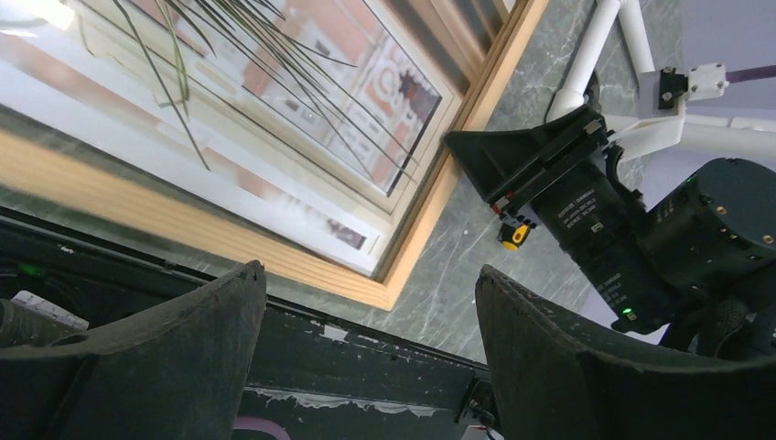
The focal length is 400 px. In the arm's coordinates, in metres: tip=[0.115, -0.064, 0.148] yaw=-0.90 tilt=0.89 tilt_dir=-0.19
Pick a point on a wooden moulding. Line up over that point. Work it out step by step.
Wooden moulding: pixel (41, 173)
Going straight down, the gripper lands at: (222, 190)
Error right in the picture ≈ -0.083 m
Error up in the picture ≈ 0.024 m
Picture right, in the arm's axes = (cos(yaw), sin(yaw)) = (cos(-0.90), sin(-0.90)) = (0.622, -0.783)
Picture up, in the arm's axes = (-sin(yaw), cos(yaw)) = (0.783, 0.622)
Move = error right × picture right + error up × picture up = -0.083 × (0.622, -0.783) + 0.024 × (0.783, 0.622) = (-0.033, 0.080) m
Target = tip + move = (0.115, -0.064) + (-0.033, 0.080) = (0.082, 0.016) m
Distance to move = √((-0.033)² + 0.080²) = 0.087 m
Lined up to begin with (within 0.02 m)? 0.087 ≥ 0.02, so no
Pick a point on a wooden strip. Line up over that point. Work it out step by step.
Wooden strip: pixel (510, 43)
Going straight down, the gripper lands at: (222, 190)
Error right in the picture ≈ 0.283 m
Error up in the picture ≈ 0.099 m
Picture right, in the arm's axes = (cos(yaw), sin(yaw)) = (cos(-0.90), sin(-0.90)) = (0.622, -0.783)
Picture up, in the arm's axes = (-sin(yaw), cos(yaw)) = (0.783, 0.622)
Move = error right × picture right + error up × picture up = 0.283 × (0.622, -0.783) + 0.099 × (0.783, 0.622) = (0.254, -0.160) m
Target = tip + move = (0.115, -0.064) + (0.254, -0.160) = (0.369, -0.224) m
Distance to move = √(0.254² + (-0.160)²) = 0.300 m
Lined up to begin with (within 0.02 m)? 0.300 ≥ 0.02, so no
